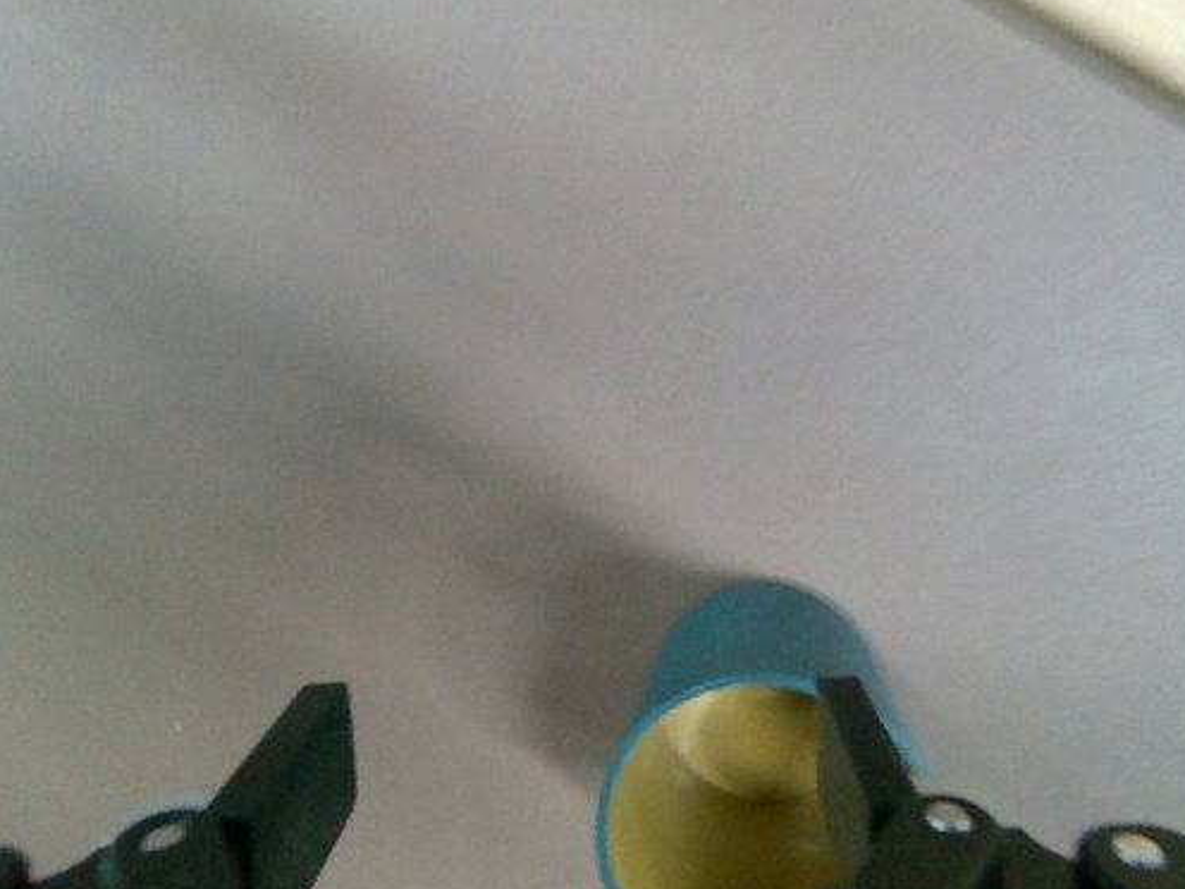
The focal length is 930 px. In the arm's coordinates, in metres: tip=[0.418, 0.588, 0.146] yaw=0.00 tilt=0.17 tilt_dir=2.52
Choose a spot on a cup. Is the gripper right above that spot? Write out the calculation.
Cup: pixel (729, 787)
Going straight down, the gripper lands at: (672, 539)
Error right in the image ≈ 0.019 m
Error up in the image ≈ -0.078 m
Image right, in the arm's axes = (cos(yaw), sin(yaw)) = (cos(0.00), sin(0.00)) = (1.000, 0.000)
Image up, in the arm's axes = (-sin(yaw), cos(yaw)) = (0.000, 1.000)
Move = error right × image right + error up × image up = 0.019 × (1.000, 0.000) + (-0.078) × (0.000, 1.000) = (0.019, -0.078) m
Goal = tip + move = (0.418, 0.588) + (0.019, -0.078) = (0.437, 0.510) m
Length of the move = √(0.019² + (-0.078)²) = 0.080 m
Lined up (within 0.02 m)? 0.080 ≥ 0.02, so no
